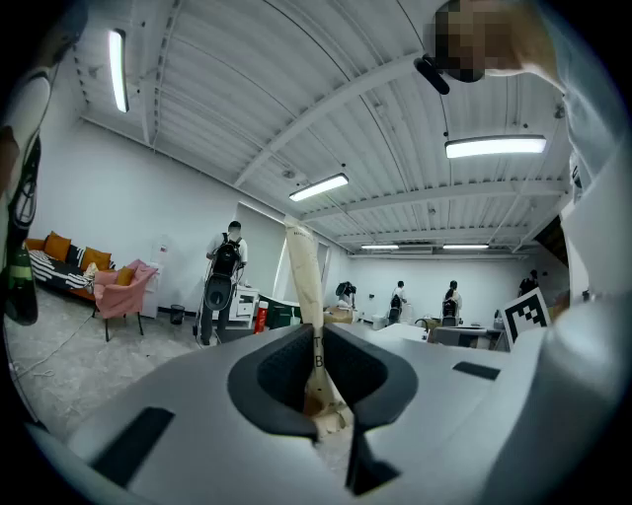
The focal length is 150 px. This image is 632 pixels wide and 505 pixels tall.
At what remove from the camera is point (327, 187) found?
2.156 m

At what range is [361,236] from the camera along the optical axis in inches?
181.89

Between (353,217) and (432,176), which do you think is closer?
(432,176)

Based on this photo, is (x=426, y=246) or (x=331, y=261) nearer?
(x=426, y=246)

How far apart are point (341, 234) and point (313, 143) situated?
11.483ft

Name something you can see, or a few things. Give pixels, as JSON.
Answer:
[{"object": "tube", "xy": [303, 282]}]

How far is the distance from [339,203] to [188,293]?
3.534 meters

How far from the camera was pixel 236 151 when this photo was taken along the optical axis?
1996mm

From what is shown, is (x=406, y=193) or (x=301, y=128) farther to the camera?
(x=406, y=193)

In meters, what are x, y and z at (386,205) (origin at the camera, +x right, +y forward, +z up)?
(1.283, 2.523, 0.856)

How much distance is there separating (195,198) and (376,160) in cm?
321.7

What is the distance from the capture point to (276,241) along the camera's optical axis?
3875 millimetres

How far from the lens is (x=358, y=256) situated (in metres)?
5.565

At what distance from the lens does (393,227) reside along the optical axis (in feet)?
12.040

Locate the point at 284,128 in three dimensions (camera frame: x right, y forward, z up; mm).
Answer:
(-388, 1497, 1516)

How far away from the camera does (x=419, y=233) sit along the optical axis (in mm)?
3479

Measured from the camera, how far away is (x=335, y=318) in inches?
129.57

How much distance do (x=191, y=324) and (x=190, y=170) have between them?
2.843 m
